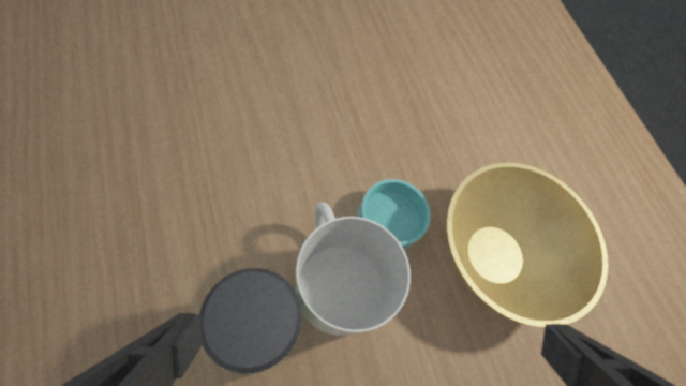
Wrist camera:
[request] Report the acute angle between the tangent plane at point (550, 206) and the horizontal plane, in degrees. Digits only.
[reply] 57
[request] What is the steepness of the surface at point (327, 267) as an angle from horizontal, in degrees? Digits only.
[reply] 0
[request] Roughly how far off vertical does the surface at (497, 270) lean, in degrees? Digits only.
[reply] 90
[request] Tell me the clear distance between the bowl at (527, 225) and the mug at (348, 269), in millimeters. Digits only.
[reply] 52
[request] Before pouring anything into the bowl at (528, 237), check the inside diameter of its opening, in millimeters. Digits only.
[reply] 159
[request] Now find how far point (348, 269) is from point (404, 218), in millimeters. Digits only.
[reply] 88
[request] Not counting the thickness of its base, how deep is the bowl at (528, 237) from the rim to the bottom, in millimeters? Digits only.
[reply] 65
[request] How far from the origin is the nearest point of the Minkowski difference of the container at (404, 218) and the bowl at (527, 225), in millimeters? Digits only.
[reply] 20
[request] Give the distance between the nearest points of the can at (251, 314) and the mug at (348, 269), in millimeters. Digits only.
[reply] 5
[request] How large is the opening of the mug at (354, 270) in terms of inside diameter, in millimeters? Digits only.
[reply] 94
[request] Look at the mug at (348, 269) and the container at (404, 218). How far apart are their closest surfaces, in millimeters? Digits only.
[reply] 12
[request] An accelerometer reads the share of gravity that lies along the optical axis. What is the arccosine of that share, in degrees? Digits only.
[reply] 25
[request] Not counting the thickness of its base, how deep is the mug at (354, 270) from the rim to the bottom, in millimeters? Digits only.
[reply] 83
